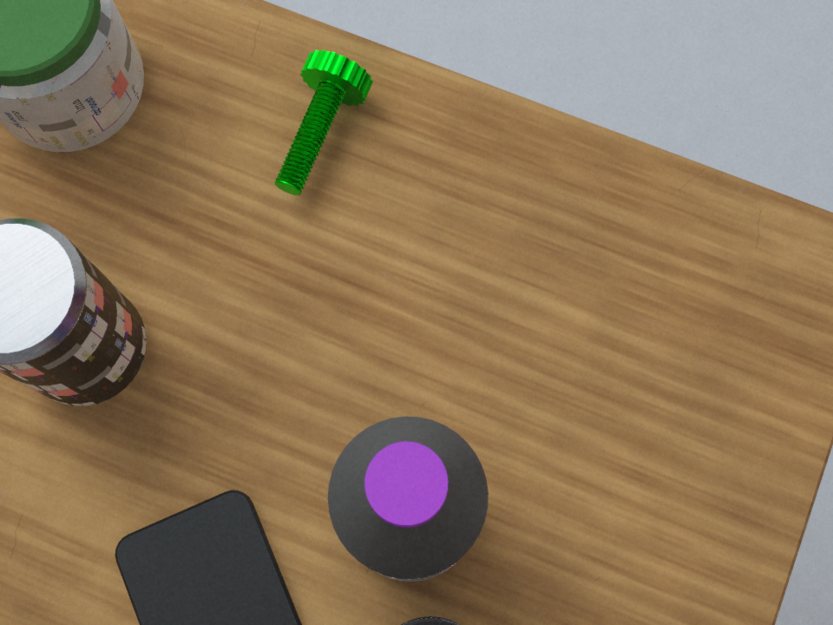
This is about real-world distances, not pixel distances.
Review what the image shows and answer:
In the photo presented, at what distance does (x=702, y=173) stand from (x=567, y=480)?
0.188m

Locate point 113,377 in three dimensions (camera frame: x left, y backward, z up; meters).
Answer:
(0.153, -0.580, -0.033)

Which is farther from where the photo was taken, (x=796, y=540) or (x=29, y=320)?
(x=796, y=540)

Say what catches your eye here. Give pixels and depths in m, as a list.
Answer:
- can [63, 319]: 0.495 m

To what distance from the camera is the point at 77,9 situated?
558mm

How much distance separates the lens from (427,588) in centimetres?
58.6

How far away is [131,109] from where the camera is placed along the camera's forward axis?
638mm

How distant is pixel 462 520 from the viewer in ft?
1.479

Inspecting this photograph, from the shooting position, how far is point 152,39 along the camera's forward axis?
2.164 feet

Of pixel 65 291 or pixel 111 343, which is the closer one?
pixel 65 291

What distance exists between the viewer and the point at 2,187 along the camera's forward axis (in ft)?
2.095

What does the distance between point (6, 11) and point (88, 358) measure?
6.87 inches

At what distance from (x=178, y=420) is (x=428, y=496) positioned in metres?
0.234

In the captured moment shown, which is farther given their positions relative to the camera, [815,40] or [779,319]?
[815,40]

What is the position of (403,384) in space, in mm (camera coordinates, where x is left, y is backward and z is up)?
(7, -611, -38)

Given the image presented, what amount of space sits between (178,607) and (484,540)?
0.519 feet

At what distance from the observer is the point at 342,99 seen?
633 mm

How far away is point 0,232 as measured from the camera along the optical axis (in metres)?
0.504
